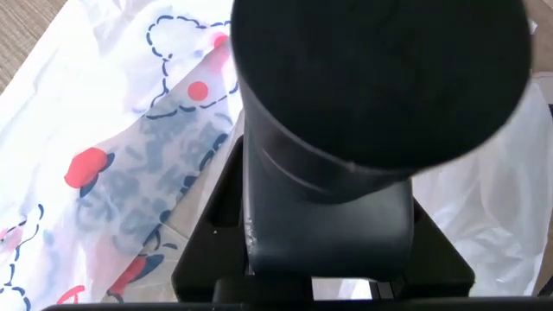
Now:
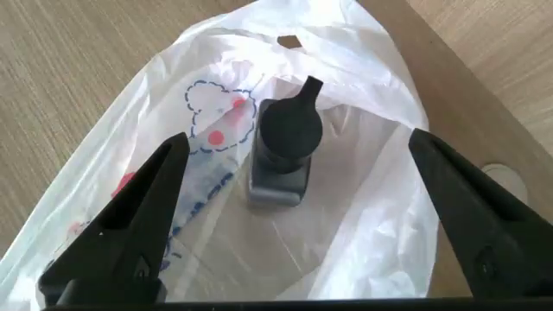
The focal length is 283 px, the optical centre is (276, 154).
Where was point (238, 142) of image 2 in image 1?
[228, 94]
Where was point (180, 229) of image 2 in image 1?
[170, 213]
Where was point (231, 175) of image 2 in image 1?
[225, 137]
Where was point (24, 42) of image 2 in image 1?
out of view
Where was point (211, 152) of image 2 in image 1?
[194, 110]
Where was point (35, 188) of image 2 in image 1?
out of view
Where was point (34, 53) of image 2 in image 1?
out of view
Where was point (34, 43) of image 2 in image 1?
out of view
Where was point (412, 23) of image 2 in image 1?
out of view
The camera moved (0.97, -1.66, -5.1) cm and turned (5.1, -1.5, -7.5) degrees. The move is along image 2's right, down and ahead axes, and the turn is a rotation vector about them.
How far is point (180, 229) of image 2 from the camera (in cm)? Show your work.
Same point in image 1: (170, 213)
Lens distortion: small
With the camera's turn undone = (170, 213) rotated by (-5.1, 1.5, 7.5) degrees = (168, 225)
Parallax in x = 168 - 180 = -12 px
Pixels from centre = 168 - 276 = -108 px
Depth = (focal length × move right - pixels from centre × move ahead) / parallax = (283 × 0.97 - (-108) × (-5.1)) / (-12) = (274.51 - 550.8) / (-12) = -276.29 / (-12) = 23.0 cm
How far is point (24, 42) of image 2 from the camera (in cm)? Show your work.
Same point in image 1: out of view, so can't triangulate
Estimated depth ≈ 24.3 cm
